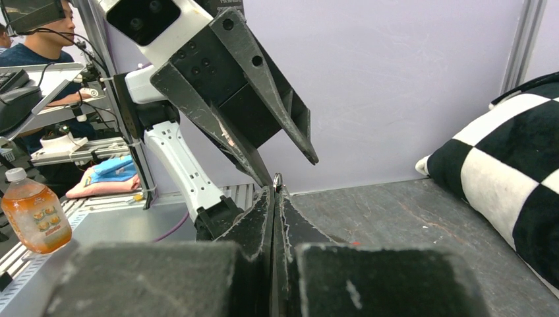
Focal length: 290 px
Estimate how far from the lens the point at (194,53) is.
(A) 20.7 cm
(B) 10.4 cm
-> (A)
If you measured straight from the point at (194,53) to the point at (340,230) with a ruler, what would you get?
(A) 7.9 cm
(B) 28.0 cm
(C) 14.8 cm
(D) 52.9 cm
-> (D)
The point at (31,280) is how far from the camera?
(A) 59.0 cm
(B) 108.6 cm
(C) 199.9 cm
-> (A)
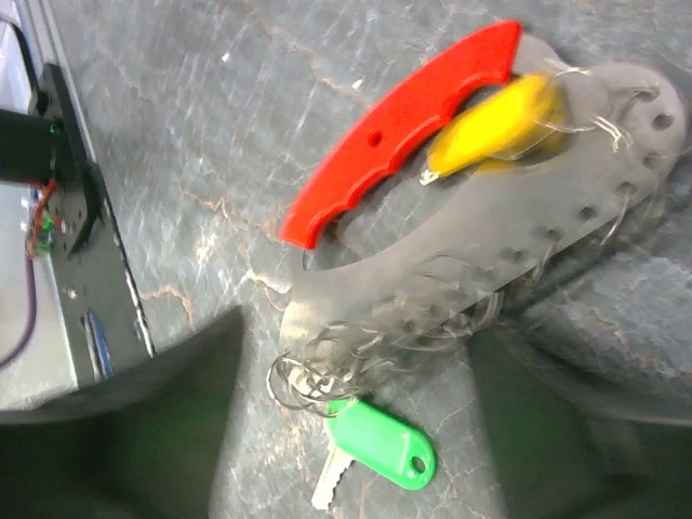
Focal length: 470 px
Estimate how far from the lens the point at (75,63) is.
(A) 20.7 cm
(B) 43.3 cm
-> (B)
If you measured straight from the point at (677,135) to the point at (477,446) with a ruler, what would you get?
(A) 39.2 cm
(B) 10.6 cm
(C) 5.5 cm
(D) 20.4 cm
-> (B)
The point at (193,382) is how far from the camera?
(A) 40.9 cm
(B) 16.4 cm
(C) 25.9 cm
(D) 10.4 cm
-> (D)
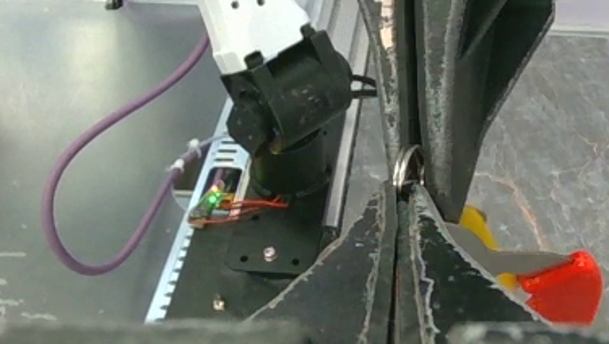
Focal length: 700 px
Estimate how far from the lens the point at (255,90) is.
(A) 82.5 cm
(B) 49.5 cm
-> (B)
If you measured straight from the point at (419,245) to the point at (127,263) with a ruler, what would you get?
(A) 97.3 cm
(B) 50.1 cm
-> (B)
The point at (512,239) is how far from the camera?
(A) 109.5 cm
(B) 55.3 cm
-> (B)
